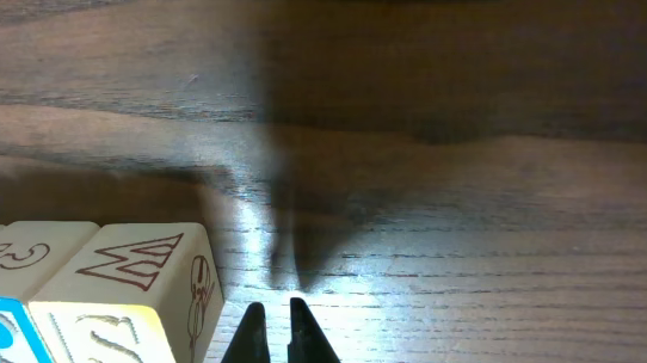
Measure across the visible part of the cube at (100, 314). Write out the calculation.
Real size ≈ 4.3 cm
Opposite edges: (32, 314), (219, 314)
Apparent size = 219 − 32 = 187 px
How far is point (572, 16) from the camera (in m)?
0.07
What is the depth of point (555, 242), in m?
0.09
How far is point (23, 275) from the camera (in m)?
0.09
